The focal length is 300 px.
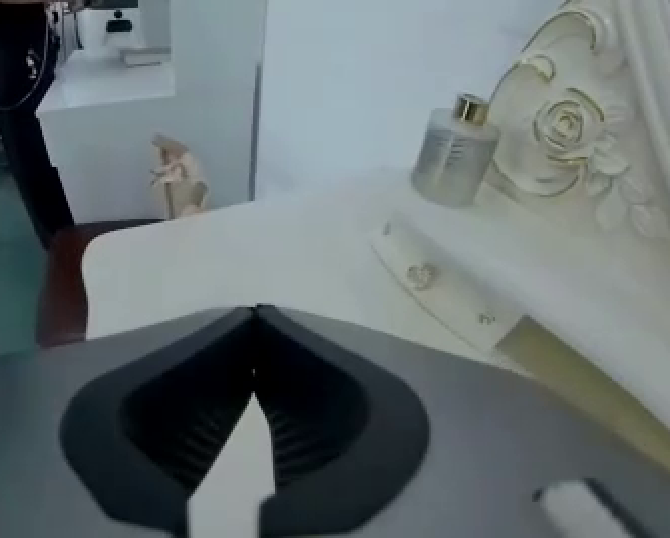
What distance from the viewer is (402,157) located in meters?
0.501

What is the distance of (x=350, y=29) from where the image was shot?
0.456 m

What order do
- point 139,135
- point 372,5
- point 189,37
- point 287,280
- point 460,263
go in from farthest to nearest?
1. point 139,135
2. point 189,37
3. point 372,5
4. point 287,280
5. point 460,263

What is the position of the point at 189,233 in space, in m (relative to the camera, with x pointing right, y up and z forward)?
(-0.175, 0.036, 0.340)

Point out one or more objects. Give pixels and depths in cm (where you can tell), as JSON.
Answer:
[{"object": "cream desk", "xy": [281, 241], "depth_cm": 36.9}, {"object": "small bottle", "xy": [456, 151], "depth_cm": 27.4}, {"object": "oval mirror", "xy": [560, 131]}]

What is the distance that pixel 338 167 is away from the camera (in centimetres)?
64.8

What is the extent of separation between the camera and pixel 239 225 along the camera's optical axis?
1.216 feet

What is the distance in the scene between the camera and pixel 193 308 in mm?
281

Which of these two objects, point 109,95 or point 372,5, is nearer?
point 372,5

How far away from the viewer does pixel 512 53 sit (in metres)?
0.293

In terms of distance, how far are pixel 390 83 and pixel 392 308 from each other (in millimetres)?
363

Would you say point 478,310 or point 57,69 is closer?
point 478,310

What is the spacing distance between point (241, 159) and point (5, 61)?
0.879 m

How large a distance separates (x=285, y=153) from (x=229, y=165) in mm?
248

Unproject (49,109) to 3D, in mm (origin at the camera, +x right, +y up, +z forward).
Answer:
(-716, 356, 470)

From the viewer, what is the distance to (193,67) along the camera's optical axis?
2.025ft

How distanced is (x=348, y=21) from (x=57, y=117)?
0.751m

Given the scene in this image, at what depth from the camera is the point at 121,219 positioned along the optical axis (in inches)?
31.72
